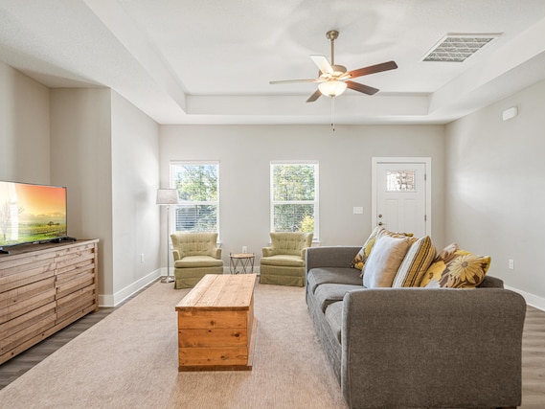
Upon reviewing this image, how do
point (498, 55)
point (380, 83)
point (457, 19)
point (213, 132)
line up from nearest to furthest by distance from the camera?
1. point (457, 19)
2. point (498, 55)
3. point (380, 83)
4. point (213, 132)

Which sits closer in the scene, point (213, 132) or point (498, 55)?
point (498, 55)

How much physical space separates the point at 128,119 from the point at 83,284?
2.26 m

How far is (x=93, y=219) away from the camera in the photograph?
4275mm

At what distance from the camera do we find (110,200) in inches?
169

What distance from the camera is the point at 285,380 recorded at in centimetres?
240

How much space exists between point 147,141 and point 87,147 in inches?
52.8

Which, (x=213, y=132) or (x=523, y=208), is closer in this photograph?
(x=523, y=208)

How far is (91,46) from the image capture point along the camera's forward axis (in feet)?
10.4

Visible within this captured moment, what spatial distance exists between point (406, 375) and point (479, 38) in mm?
3395

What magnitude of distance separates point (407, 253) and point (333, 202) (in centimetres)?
358

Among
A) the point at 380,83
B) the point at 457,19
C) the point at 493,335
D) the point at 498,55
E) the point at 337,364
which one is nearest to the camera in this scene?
the point at 493,335

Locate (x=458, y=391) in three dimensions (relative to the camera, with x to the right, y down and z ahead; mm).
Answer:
(1003, 1008, 1903)

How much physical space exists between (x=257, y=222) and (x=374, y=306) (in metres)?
4.40

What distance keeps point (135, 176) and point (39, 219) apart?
1.70 meters

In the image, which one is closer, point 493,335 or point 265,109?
point 493,335

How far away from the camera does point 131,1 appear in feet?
9.73

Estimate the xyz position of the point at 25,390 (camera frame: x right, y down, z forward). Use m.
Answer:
(-1.61, 1.21, 2.33)

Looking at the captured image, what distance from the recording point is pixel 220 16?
10.5ft

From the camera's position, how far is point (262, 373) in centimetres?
251

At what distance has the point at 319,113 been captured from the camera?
5563 millimetres

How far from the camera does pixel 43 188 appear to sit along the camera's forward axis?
3.56m

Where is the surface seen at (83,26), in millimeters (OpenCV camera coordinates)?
(-1479, -1397, 2793)
